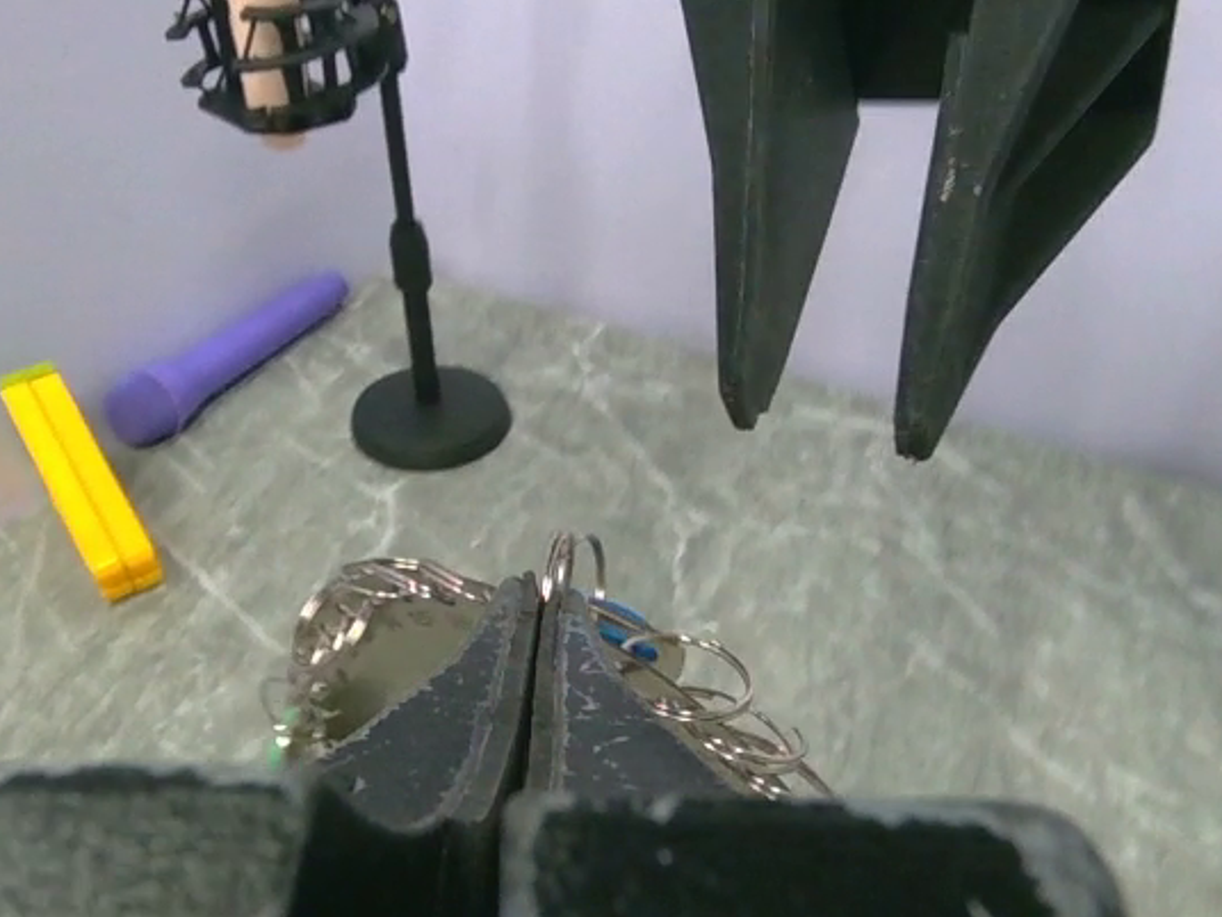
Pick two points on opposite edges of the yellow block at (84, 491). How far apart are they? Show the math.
Actual span ≈ 14.5 cm
Opposite edges: (19, 372), (138, 590)
Span in pixels = √((138 − 19)² + (590 − 372)²) = 248 px
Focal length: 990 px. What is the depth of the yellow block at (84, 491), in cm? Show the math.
Distance = focal length × actual span ÷ span in pixels = 990 × 14.5 ÷ 248 = 57.9 cm
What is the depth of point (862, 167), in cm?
66.3
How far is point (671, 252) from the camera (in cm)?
77.6
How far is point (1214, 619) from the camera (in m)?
0.548
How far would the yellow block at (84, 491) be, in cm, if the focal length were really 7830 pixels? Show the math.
Distance = focal length × actual span ÷ span in pixels = 7830 × 14.5 ÷ 248 = 457.8 cm
